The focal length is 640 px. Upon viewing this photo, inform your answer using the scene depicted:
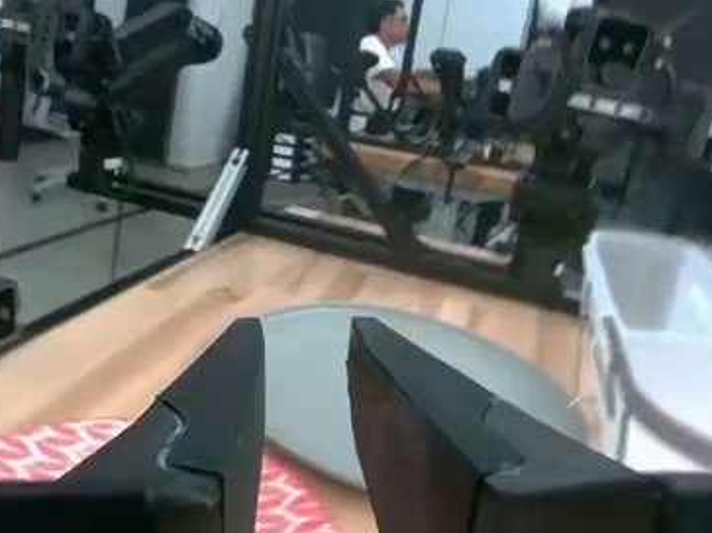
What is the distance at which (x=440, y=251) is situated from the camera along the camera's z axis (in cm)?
80.1

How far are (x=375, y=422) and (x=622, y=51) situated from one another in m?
0.548

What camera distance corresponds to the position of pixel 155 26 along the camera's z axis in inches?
29.10

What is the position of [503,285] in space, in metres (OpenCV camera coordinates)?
(0.162, 0.020, 0.753)

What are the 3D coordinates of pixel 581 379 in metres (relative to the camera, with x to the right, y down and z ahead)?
(0.190, 0.096, 0.582)

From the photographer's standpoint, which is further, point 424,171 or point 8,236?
point 8,236

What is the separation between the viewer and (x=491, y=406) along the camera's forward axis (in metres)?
0.077

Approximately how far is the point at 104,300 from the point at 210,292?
105 millimetres

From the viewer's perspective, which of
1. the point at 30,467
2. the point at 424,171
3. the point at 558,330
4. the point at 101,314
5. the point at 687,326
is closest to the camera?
the point at 30,467

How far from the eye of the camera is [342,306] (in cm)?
59.8

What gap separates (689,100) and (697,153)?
0.042 metres

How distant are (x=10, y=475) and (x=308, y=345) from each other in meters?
0.282

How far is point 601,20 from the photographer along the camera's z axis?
549mm

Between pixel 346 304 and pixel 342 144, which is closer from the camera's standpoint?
pixel 346 304

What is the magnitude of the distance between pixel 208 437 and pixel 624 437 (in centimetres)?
24.6

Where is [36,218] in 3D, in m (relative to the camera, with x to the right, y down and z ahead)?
(-1.602, -0.238, 3.002)

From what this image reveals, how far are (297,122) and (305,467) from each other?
50.0 centimetres

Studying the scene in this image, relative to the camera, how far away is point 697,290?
1.331 ft

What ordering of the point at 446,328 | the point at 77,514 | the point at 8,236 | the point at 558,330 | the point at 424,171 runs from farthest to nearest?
the point at 8,236
the point at 424,171
the point at 558,330
the point at 446,328
the point at 77,514

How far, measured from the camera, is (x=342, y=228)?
0.829 meters

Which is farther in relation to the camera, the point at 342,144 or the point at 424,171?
the point at 424,171

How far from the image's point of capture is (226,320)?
558 millimetres

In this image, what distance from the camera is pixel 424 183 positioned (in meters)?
1.967
